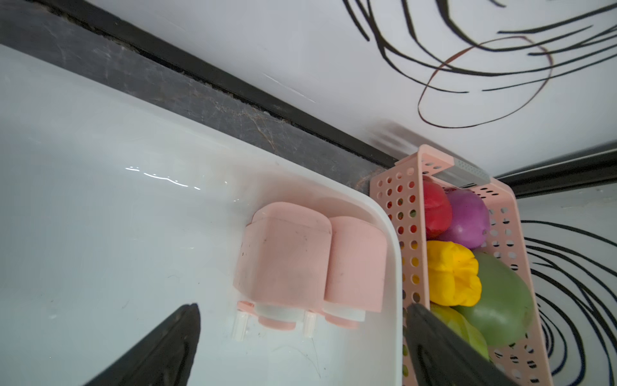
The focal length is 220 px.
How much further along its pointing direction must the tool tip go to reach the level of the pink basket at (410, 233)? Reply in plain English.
Roughly 11.5 centimeters.
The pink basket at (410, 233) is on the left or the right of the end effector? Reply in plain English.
For the pink basket at (410, 233), it's right.
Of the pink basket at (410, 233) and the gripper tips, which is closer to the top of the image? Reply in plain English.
The pink basket at (410, 233) is nearer the top of the image than the gripper tips.
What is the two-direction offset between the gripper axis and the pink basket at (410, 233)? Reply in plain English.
It's 10.8 centimeters right and 4.4 centimeters down in the gripper's frame.
